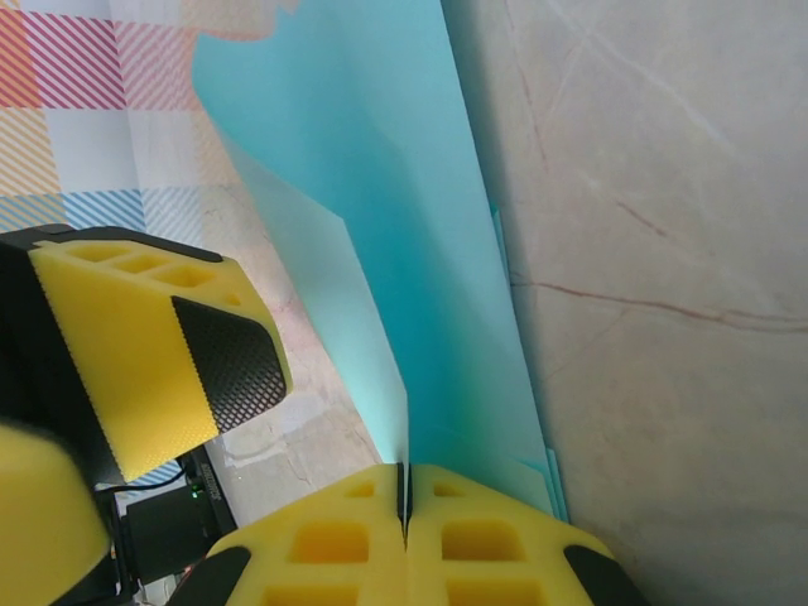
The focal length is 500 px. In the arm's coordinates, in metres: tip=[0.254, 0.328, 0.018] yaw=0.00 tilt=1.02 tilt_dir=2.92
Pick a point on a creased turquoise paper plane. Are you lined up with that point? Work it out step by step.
Creased turquoise paper plane: at (337, 112)
Where the gripper would land if it went straight down: (444, 476)
Gap right in the image ≈ -0.035 m
Gap up in the image ≈ 0.070 m
Image right, in the arm's axes = (cos(yaw), sin(yaw)) = (cos(0.00), sin(0.00)) = (1.000, 0.000)
Image up, in the arm's axes = (-sin(yaw), cos(yaw)) = (0.000, 1.000)
Move = gap right * image right + gap up * image up = -0.035 * (1.000, 0.000) + 0.070 * (0.000, 1.000) = (-0.035, 0.070) m
Goal = tip + move = (0.254, 0.328) + (-0.035, 0.070) = (0.219, 0.398) m
Length of the move = sqrt((-0.035)^2 + 0.070^2) = 0.078 m
Lined up (within 0.02 m)? 0.078 >= 0.02, so no
